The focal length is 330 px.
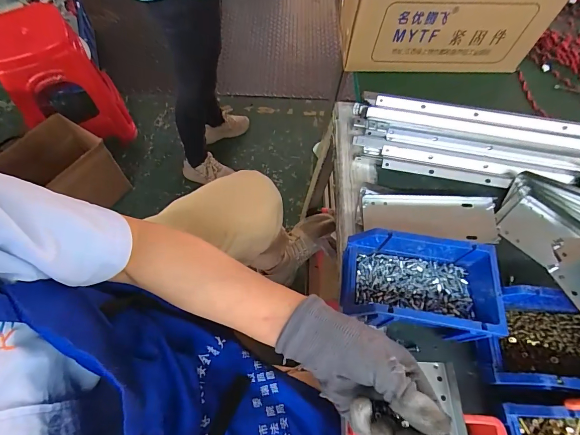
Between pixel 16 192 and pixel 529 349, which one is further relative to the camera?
pixel 529 349

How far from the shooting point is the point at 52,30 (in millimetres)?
1084

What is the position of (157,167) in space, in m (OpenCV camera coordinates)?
(-0.582, -0.217, 1.398)

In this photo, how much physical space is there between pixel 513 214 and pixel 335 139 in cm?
27.6

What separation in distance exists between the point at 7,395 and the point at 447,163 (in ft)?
1.83

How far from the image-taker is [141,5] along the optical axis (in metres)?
1.67

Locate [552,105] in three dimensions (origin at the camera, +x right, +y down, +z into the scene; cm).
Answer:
(55.1, -23.6, 74.3)

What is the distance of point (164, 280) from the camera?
0.32m

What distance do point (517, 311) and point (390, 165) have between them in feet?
0.81

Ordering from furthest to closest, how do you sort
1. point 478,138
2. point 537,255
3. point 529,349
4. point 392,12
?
point 392,12
point 478,138
point 537,255
point 529,349

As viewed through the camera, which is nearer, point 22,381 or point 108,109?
point 22,381

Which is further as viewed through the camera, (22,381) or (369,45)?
(369,45)

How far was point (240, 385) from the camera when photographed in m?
0.51

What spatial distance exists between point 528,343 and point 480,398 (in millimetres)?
86

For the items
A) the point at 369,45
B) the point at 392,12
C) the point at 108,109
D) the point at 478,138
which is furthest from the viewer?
the point at 108,109

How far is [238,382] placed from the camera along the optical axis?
51.5 centimetres

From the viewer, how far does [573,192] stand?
1.597 ft

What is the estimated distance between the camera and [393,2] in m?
0.59

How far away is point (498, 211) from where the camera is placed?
50.3cm

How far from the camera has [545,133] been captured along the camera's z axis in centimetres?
53.3

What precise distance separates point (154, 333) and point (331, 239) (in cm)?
43.8

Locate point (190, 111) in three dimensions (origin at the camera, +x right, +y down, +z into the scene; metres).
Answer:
(-0.342, -0.364, 1.108)

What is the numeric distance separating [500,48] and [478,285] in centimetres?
53.3
